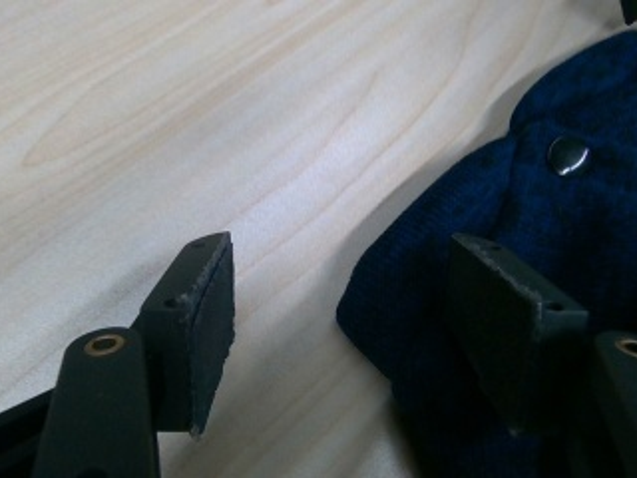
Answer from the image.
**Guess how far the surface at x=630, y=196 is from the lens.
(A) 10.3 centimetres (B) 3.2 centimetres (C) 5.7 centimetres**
A

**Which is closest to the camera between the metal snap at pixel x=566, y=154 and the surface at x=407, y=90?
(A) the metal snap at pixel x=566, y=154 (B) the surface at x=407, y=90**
A

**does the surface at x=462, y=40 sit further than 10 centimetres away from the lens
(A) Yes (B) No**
A

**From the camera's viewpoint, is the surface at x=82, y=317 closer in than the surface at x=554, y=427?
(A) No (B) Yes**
A

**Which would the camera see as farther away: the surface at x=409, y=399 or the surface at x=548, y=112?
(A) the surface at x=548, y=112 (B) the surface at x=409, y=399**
A

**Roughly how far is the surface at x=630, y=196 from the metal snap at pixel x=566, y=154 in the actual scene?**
1.7 centimetres

